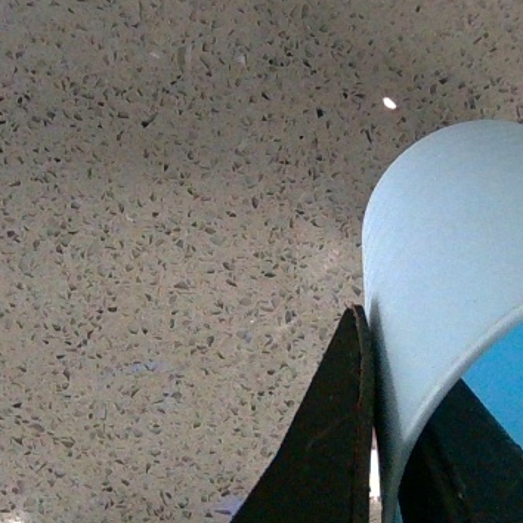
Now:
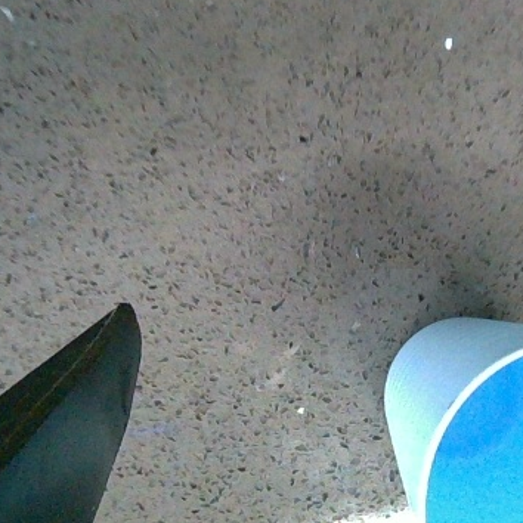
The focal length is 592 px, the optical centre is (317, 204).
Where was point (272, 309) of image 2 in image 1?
[142, 125]
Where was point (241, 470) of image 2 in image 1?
[112, 310]
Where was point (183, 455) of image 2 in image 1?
[44, 293]
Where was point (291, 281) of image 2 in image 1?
[164, 92]
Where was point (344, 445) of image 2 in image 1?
[232, 283]
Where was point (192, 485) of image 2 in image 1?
[55, 326]
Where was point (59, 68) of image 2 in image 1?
out of view
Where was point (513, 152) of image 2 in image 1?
out of view
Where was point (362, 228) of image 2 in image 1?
[248, 30]
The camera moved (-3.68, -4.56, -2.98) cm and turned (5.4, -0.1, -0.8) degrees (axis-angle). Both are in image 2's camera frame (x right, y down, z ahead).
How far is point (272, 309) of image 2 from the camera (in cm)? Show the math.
Match in image 1: (142, 125)
Lens distortion: small
With the camera's turn undone = (142, 125) rotated by (-5.4, 0.1, 0.8) degrees = (145, 179)
Shift in y = 179 − 309 = -130 px
Pixels from centre = 179 − 204 = -25 px
Depth = (focal length × move down − pixels from centre × move ahead) ÷ shift = (592 × (-4.56) − (-25) × (-2.98)) ÷ (-130) = (-2699.52 − 74.5) ÷ (-130) = -2774.02 ÷ (-130) = 21.3 cm
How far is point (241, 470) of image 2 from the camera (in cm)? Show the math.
Match in image 1: (112, 310)
Lens distortion: small
With the camera's turn undone = (112, 310) rotated by (-5.4, 0.1, 0.8) degrees = (107, 366)
Shift in x = 107 − 241 = -134 px
Pixels from centre = 107 − 317 = -210 px
Depth = (focal length × move right − pixels from centre × move ahead) ÷ shift = (592 × (-3.68) − (-210) × (-2.98)) ÷ (-134) = (-2178.56 − 625.8) ÷ (-134) = -2804.36 ÷ (-134) = 20.9 cm
